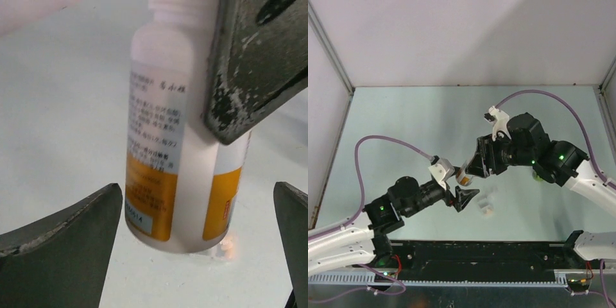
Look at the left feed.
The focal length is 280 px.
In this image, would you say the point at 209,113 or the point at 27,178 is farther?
the point at 27,178

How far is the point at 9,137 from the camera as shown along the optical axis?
47.0 centimetres

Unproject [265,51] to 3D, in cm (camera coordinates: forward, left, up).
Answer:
(7.1, -3.0, 2.8)

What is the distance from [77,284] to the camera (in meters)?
0.10

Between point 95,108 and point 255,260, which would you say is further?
point 95,108

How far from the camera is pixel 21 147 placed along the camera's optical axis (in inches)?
18.00

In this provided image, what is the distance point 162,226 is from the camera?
10.8 centimetres

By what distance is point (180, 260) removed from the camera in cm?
34.0

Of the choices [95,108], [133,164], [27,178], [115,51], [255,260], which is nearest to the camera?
[133,164]

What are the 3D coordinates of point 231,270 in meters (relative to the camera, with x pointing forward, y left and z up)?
(0.327, -0.096, -0.143)

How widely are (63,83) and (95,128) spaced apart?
0.427 ft

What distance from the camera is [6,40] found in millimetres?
622

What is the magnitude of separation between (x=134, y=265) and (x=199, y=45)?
0.31 meters

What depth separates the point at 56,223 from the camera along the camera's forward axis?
96 millimetres

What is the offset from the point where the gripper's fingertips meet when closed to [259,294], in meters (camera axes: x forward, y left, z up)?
(0.162, -0.100, -0.147)

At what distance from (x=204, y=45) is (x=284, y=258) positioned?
33.7 cm

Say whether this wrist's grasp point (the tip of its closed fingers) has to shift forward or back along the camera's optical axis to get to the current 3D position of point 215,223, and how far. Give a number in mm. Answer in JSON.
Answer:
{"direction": "back", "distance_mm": 40}

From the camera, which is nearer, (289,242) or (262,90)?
(262,90)

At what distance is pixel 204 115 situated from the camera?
0.08m

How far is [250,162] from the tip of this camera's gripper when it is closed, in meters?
0.30

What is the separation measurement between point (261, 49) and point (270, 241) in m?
0.33

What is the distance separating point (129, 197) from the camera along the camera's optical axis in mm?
116

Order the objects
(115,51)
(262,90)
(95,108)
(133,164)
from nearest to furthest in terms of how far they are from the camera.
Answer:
(262,90), (133,164), (95,108), (115,51)

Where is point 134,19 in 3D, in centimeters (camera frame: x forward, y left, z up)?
(66.4, 4.3, 31.7)

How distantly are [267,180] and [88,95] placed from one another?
0.34 meters

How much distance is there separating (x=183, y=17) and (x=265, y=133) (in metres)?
0.41

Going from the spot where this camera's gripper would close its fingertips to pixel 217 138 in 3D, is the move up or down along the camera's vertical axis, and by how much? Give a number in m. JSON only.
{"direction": "up", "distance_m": 0.024}
